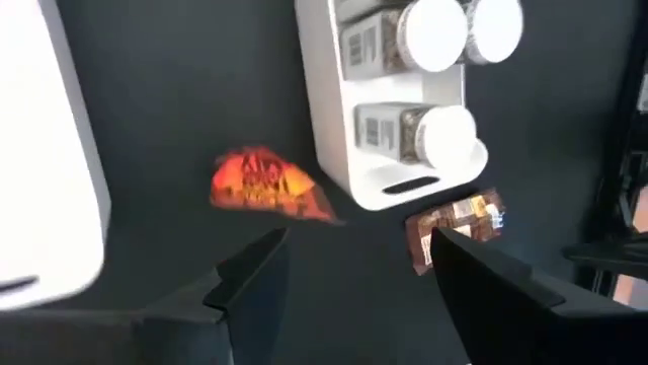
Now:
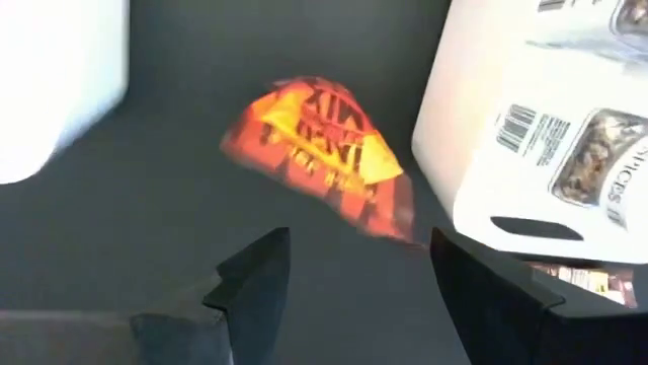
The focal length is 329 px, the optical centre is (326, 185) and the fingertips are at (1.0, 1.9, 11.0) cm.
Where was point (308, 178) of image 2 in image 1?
[261, 204]
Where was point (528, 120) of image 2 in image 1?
[375, 126]
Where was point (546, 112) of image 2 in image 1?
[381, 119]
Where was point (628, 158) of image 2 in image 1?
[419, 131]
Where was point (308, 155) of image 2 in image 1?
[255, 194]
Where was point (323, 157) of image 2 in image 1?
[265, 191]
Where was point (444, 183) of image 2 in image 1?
[341, 180]
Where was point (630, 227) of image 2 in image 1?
[437, 164]
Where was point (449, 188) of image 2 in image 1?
[345, 181]
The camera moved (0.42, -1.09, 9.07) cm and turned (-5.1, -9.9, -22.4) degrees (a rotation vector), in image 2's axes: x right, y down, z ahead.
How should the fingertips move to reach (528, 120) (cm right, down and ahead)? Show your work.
Match in image 1: (375, 126)
Lens distortion: small
Corrected for the turn = (375, 126) rotated by (5.1, 9.9, 22.4) degrees = (462, 129)
Shift in x = 462 - 528 = -66 px
Pixels from centre = 462 - 326 = 136 px
Depth = (focal length * move right - pixels from centre * move ahead) / shift = (329 * 0.42 - 136 * 9.07) / (-66) = (138.18 - 1233.52) / (-66) = -1095.34 / (-66) = 16.6 cm
Right of the camera = (x - centre x) * depth / focal length = (528 - 326) * 16.6 / 329 = 10.2 cm
Down from the camera = (y - centre y) * depth / focal length = (120 - 185) * 16.6 / 329 = -3.3 cm
From the fingertips = (right, down, depth) - fingertips = (10.2, -3.3, 16.6) - (1.0, 1.9, 11.0) = (9.2, -5.2, 5.6) cm
Between the fingers? no
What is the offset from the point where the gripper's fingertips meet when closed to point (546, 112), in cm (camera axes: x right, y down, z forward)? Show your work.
Match in image 1: (381, 119)
Lens distortion: small
Corrected for the turn = (381, 119) rotated by (5.1, 9.9, 22.4) degrees = (471, 124)
Shift in x = 471 - 546 = -75 px
Pixels from centre = 471 - 326 = 145 px
Depth = (focal length * move right - pixels from centre * move ahead) / shift = (329 * 0.42 - 145 * 9.07) / (-75) = (138.18 - 1315.15) / (-75) = -1176.97 / (-75) = 15.7 cm
Right of the camera ≈ 10.6 cm
Down from the camera ≈ -3.6 cm
From the fingertips = (right, down, depth) - fingertips = (10.6, -3.6, 15.7) - (1.0, 1.9, 11.0) = (9.6, -5.5, 4.7) cm
Between the fingers? no
